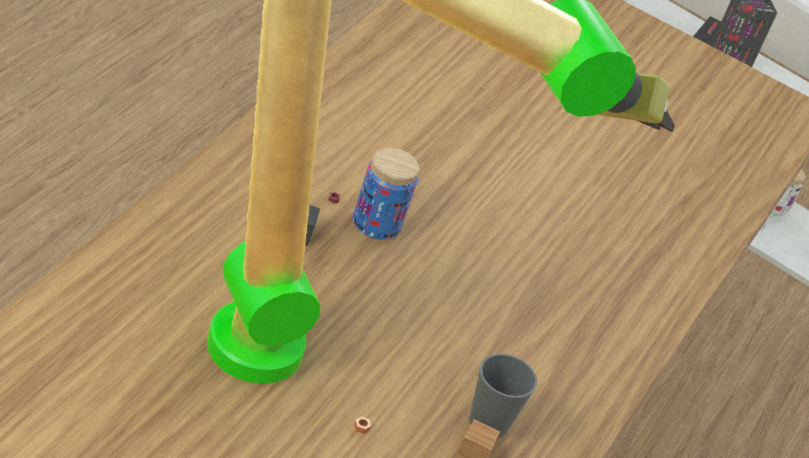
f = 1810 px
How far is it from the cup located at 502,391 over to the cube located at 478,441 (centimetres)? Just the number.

11

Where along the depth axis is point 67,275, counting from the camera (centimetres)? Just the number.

247

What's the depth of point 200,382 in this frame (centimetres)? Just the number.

238

